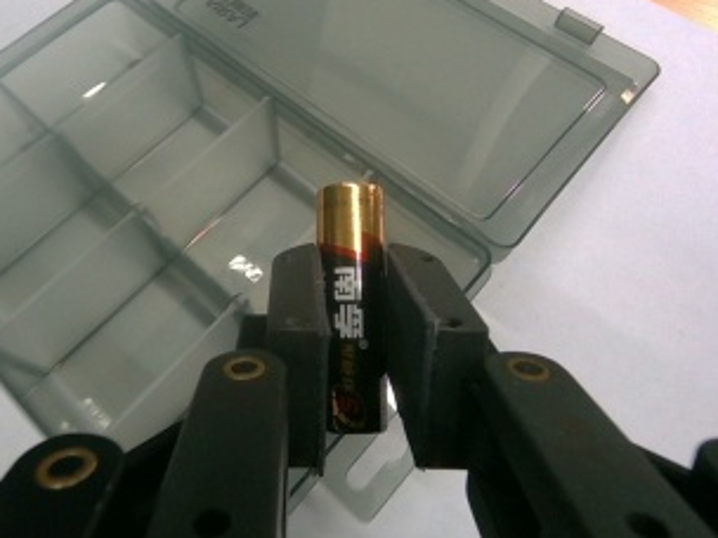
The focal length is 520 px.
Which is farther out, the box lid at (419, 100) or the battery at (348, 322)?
the box lid
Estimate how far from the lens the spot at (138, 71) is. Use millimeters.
189 mm
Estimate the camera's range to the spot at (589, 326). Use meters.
0.202 m
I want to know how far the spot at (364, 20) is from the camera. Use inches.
9.9 in
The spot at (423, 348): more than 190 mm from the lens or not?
no
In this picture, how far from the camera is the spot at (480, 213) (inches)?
8.4 in
